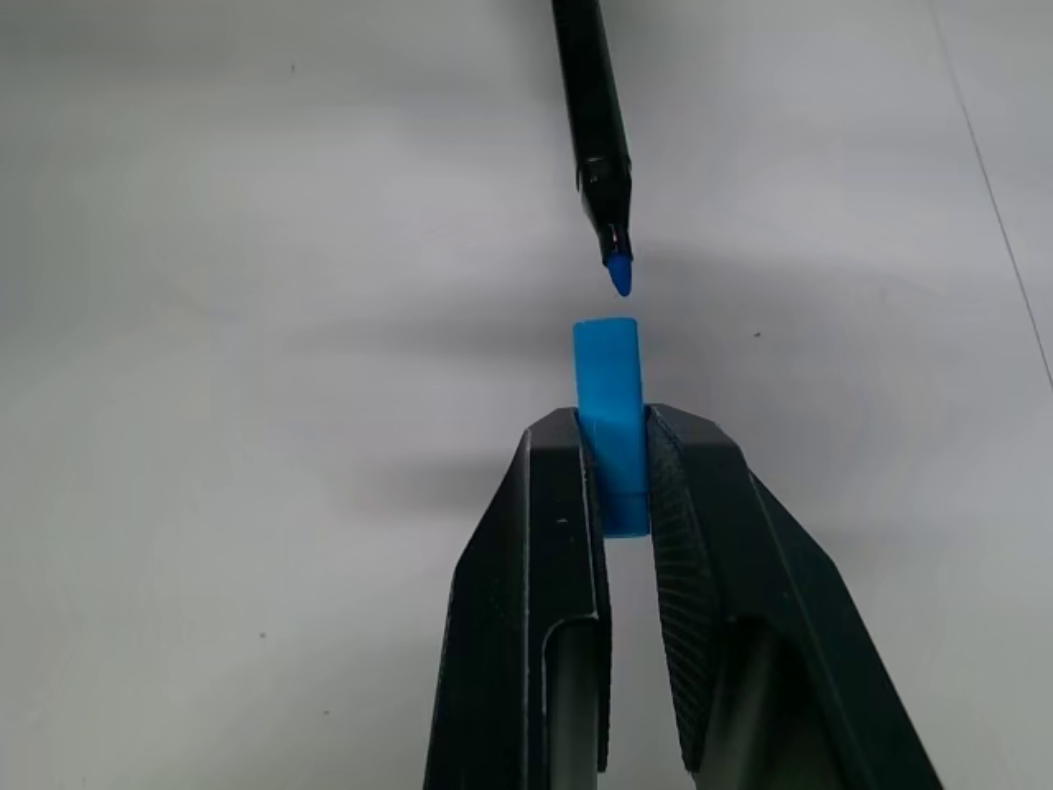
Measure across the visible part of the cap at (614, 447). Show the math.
Physical span ≈ 3.3 cm
Opposite edges: (604, 318), (621, 536)
Span in the image = √((621 - 604)² + (536 - 318)²) = 219 px
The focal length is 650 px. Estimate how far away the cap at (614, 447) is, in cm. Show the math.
Depth = focal length · physical span / span in the image = 650 · 3.3 / 219 = 9.8 cm
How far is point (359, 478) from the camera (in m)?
0.165
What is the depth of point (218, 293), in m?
0.173
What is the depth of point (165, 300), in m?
0.169
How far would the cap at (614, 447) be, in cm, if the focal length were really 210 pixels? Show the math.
Depth = focal length · physical span / span in the image = 210 · 3.3 / 219 = 3.2 cm
